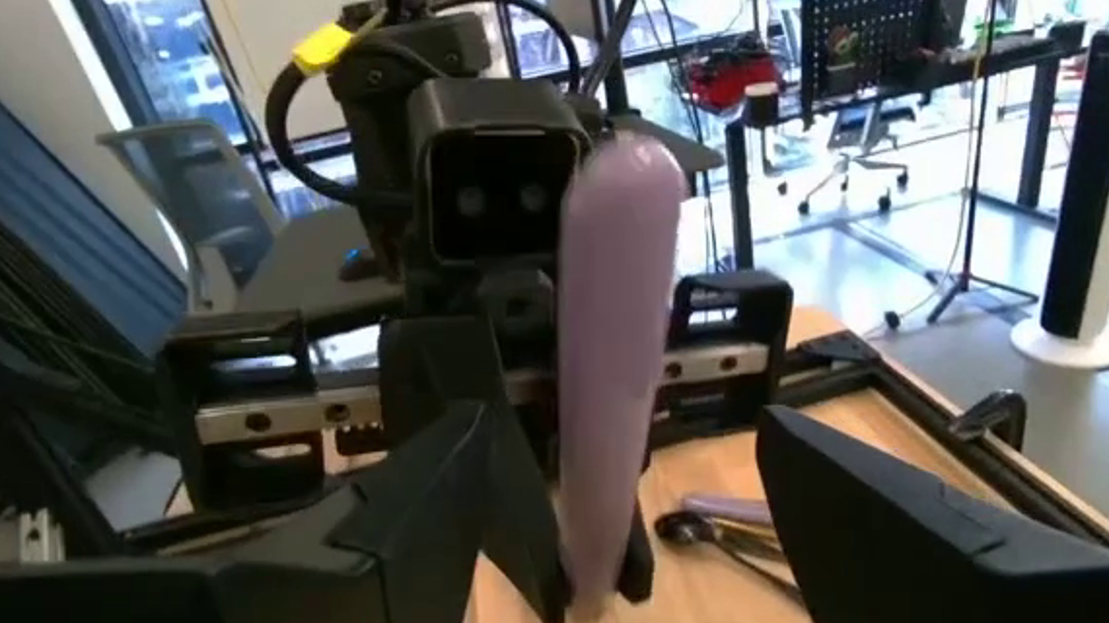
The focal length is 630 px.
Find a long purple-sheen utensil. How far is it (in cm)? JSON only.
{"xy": [627, 193], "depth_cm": 7.6}
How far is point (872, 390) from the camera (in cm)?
61.3
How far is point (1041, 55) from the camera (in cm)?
219.6
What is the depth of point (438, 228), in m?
0.183
